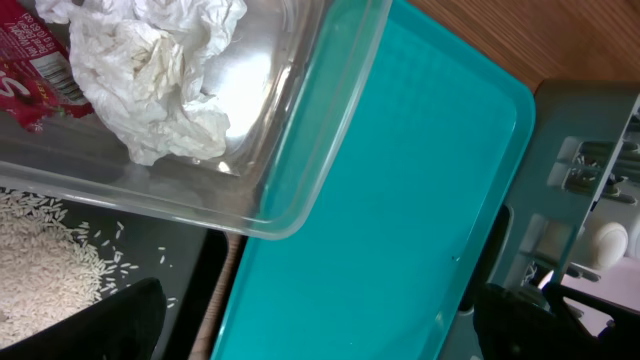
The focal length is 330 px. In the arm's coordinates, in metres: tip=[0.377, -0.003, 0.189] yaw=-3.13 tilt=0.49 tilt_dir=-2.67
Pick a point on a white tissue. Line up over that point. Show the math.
White tissue: at (145, 41)
Going straight down, the gripper lands at: (218, 168)
Gap right in the picture ≈ -0.042 m
Gap up in the picture ≈ 0.086 m
Picture right, in the arm's axes = (cos(yaw), sin(yaw)) = (cos(-3.13), sin(-3.13)) = (-1.000, -0.012)
Picture up, in the arm's axes = (-sin(yaw), cos(yaw)) = (0.012, -1.000)
Move = gap right × picture right + gap up × picture up = -0.042 × (-1.000, -0.012) + 0.086 × (0.012, -1.000) = (0.043, -0.085) m
Goal = tip + move = (0.377, -0.003) + (0.043, -0.085) = (0.420, -0.088) m
Distance to move = √(0.043² + (-0.085)²) = 0.095 m
Already lined up (within 0.02 m)? 0.095 ≥ 0.02, so no
